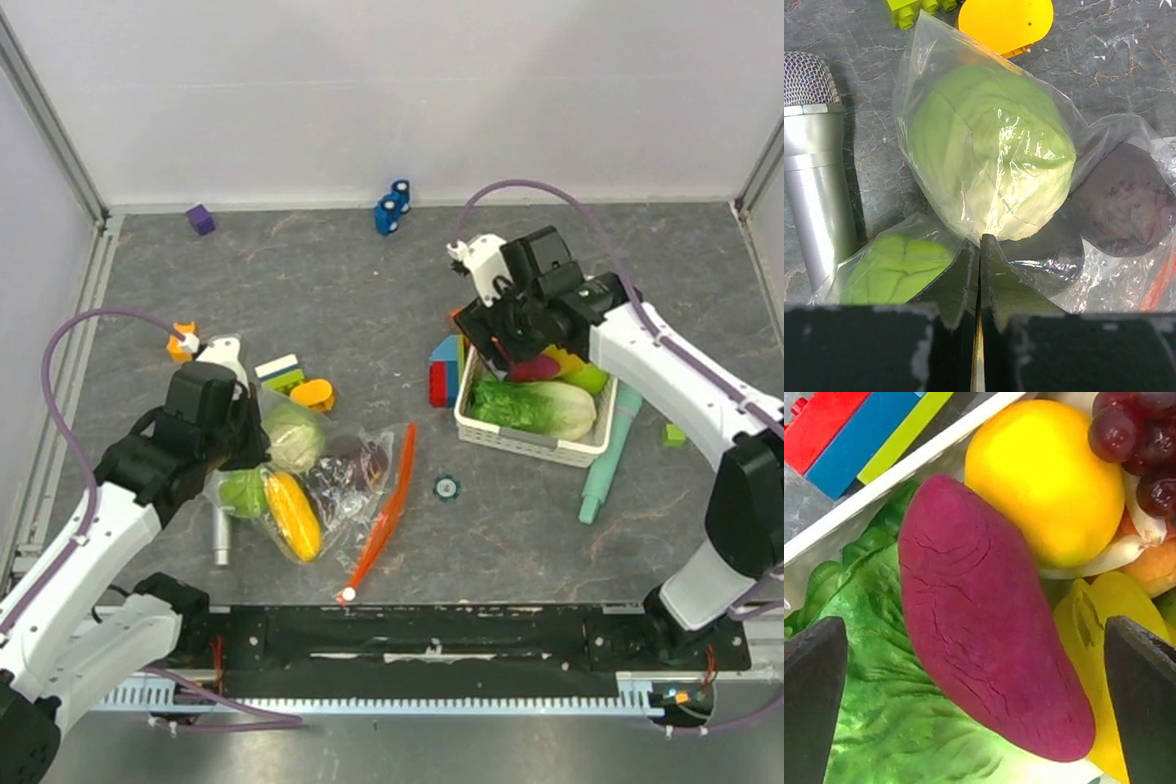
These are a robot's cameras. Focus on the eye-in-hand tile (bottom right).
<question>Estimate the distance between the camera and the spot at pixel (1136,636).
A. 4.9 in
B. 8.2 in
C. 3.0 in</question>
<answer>A.</answer>
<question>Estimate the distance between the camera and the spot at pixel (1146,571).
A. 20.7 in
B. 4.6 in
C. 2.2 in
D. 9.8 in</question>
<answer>D.</answer>
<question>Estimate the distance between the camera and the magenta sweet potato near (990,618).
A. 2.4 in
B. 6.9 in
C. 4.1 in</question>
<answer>B.</answer>
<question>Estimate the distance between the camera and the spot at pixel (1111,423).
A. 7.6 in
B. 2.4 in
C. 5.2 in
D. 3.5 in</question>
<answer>A.</answer>
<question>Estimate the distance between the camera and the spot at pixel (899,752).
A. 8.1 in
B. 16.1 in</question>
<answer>A.</answer>
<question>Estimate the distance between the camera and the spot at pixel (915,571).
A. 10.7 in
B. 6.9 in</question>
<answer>B.</answer>
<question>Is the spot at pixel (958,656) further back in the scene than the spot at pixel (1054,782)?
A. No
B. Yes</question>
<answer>A.</answer>
